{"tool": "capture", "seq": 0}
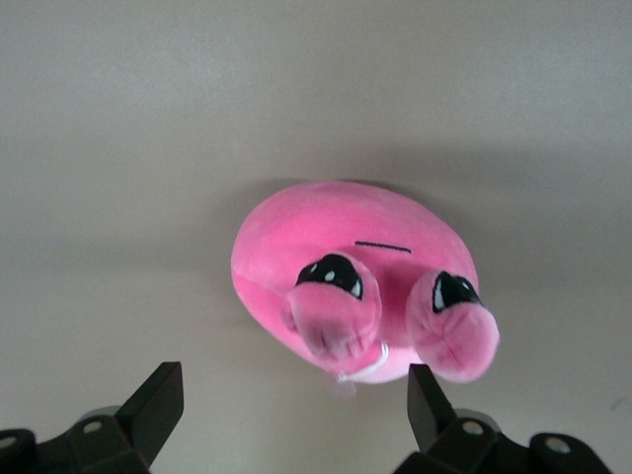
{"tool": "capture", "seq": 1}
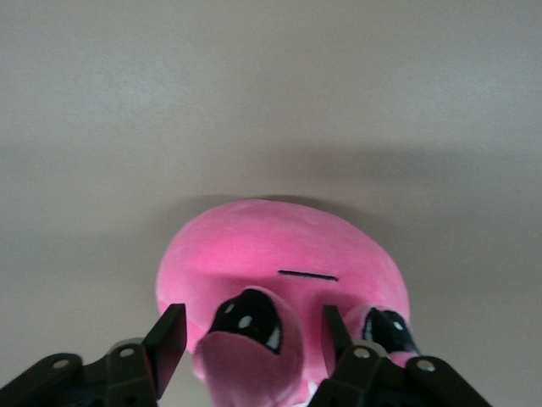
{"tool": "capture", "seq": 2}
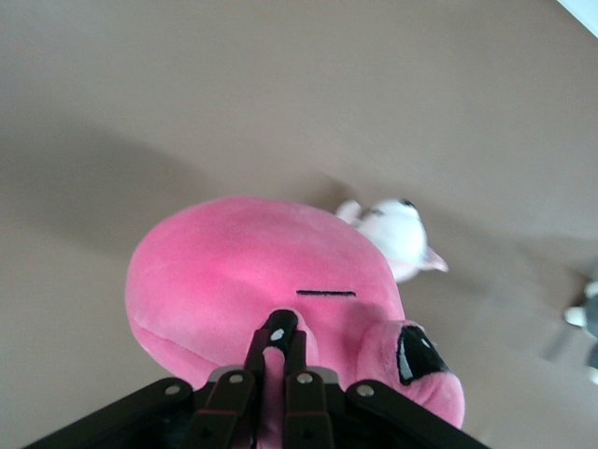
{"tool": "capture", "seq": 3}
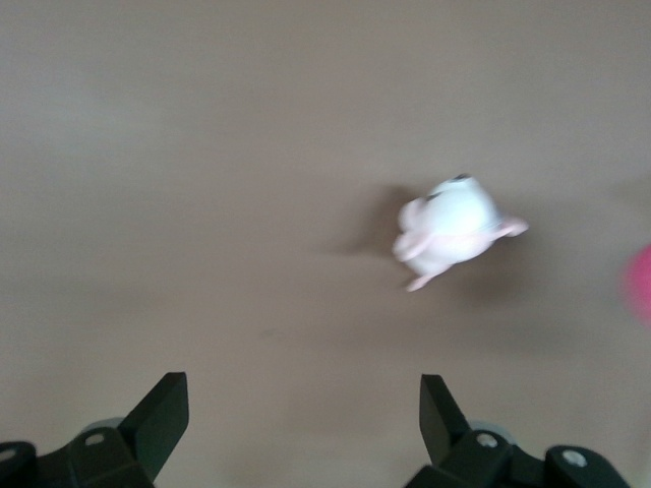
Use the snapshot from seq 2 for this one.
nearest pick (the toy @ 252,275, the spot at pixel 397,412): spot at pixel 397,412
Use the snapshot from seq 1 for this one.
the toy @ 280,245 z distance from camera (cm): 19.0
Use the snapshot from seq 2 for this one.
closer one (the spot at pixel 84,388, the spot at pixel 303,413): spot at pixel 303,413
